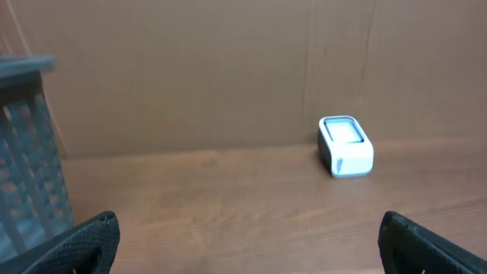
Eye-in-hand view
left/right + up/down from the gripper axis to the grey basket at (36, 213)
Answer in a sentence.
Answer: You'd move 235 mm to the left and 126 mm down.
